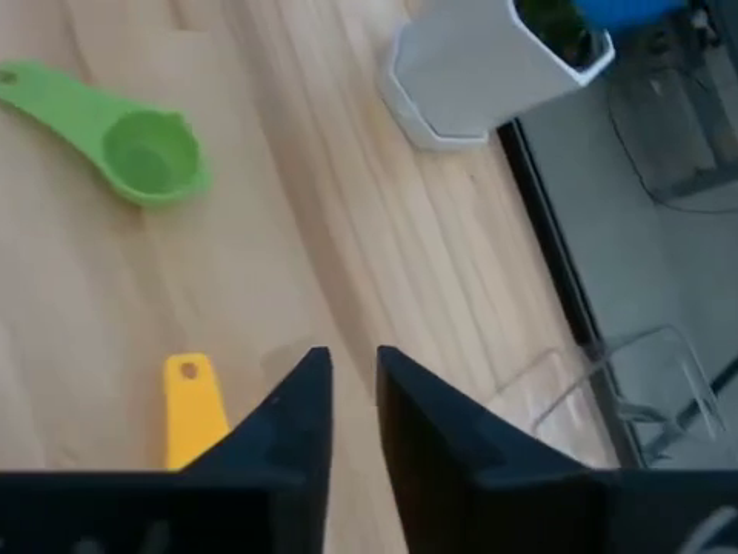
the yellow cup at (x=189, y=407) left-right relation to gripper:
left
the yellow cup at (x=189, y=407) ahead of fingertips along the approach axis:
14.7 centimetres
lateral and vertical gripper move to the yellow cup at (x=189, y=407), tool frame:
8.0 centimetres to the left, 11.3 centimetres down
